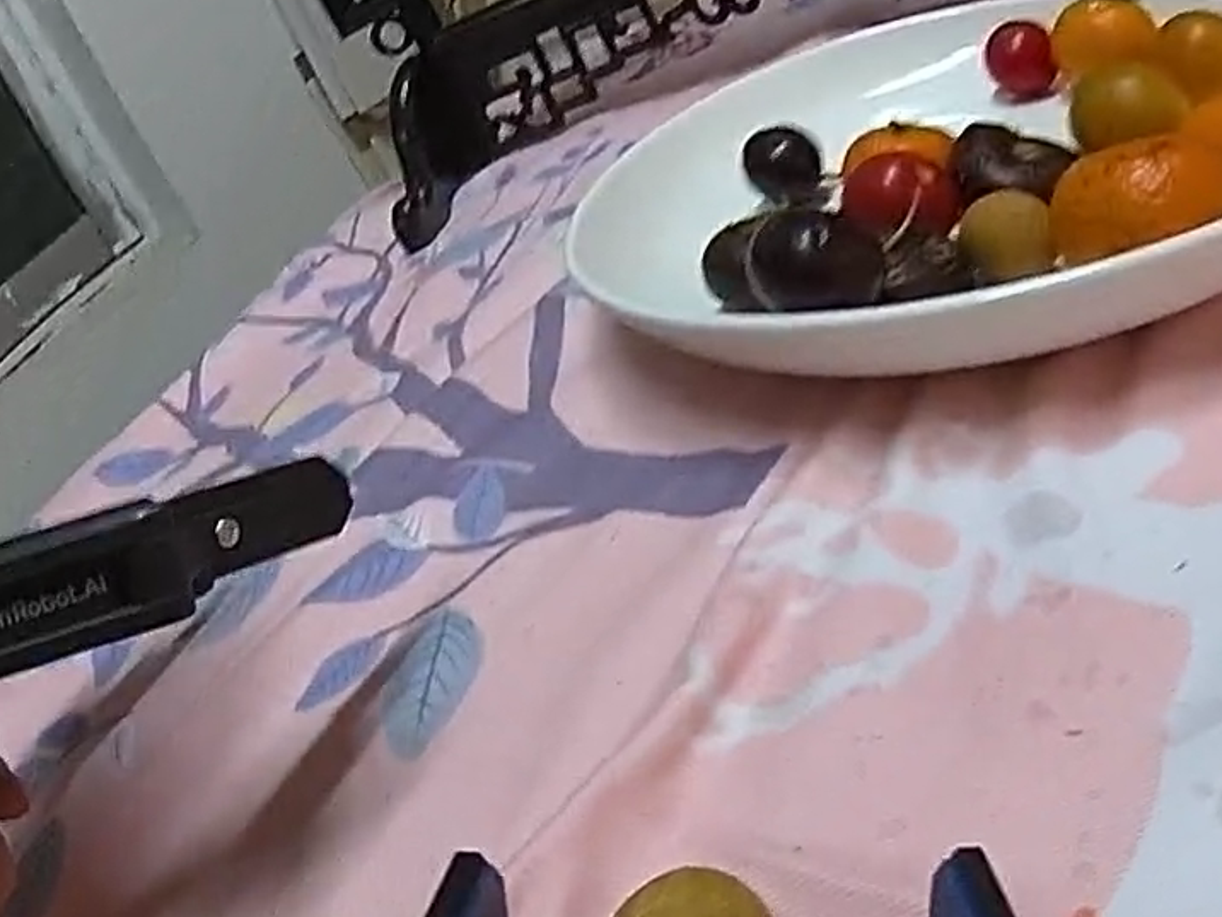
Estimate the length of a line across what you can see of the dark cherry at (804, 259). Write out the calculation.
Physical span ≈ 3.1 cm
Edge pixels: (746, 259), (884, 259)
Apparent span = 884 − 746 = 138 px
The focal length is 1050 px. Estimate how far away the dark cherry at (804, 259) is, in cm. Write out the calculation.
Depth = focal length × physical span ÷ apparent span = 1050 × 3.1 ÷ 138 = 23.6 cm
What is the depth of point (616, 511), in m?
0.263
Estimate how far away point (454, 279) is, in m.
0.441
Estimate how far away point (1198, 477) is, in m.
0.196
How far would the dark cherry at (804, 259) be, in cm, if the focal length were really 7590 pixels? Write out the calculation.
Depth = focal length × physical span ÷ apparent span = 7590 × 3.1 ÷ 138 = 170.5 cm
